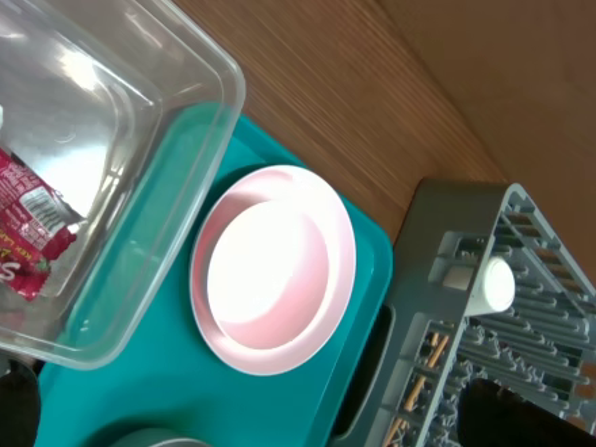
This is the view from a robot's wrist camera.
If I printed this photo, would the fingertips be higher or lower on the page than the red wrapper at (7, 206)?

Lower.

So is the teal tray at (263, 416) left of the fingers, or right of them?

Right.

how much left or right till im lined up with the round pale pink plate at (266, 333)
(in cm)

Right: 1.4 centimetres.

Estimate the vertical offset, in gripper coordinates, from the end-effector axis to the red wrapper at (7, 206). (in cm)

Down: 2.4 centimetres.

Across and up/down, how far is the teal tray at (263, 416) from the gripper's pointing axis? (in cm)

Right: 1.2 centimetres and down: 26.6 centimetres.

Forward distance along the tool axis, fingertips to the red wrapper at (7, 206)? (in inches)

Around 6.7 inches.

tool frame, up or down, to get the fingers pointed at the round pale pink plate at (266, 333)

Down.

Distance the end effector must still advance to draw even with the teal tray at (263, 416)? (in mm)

Around 234 millimetres.

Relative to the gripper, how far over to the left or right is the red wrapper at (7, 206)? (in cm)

Left: 14.4 centimetres.

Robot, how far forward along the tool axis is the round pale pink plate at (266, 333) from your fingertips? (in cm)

Around 25.3 centimetres.

